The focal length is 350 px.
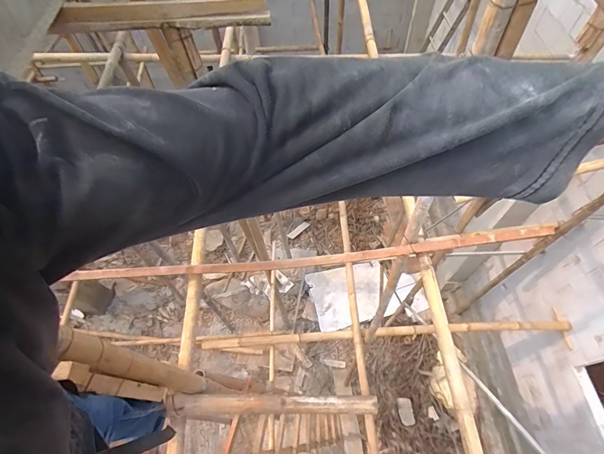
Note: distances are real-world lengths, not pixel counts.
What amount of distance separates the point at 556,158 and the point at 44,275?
1.115 feet

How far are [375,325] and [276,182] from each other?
2.573m

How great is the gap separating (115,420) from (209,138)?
0.831 meters

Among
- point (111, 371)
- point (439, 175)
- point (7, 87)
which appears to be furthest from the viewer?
point (111, 371)

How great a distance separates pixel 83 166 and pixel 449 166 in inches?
8.35

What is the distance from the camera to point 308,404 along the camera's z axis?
4.089 feet

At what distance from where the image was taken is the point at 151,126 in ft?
0.611

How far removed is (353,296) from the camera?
2.892 m

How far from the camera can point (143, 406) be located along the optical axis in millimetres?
944

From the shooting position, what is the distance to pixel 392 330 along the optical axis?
2.765 m

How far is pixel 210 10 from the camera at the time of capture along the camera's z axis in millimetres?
1183

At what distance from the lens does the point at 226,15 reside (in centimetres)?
121.2

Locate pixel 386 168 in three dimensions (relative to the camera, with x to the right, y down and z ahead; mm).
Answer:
(53, -37, 222)

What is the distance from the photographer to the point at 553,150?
222 mm

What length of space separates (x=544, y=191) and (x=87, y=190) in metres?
0.278

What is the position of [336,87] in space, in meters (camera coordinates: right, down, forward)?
(0.021, -0.085, 0.213)

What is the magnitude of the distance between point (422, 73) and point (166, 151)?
0.504 ft

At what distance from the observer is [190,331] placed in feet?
4.668

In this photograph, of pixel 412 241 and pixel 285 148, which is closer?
pixel 285 148

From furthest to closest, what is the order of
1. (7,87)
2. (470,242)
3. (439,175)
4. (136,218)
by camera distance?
(470,242) > (439,175) > (136,218) > (7,87)

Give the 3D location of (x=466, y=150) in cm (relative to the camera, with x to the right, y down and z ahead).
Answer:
(10.2, -4.8, 21.9)
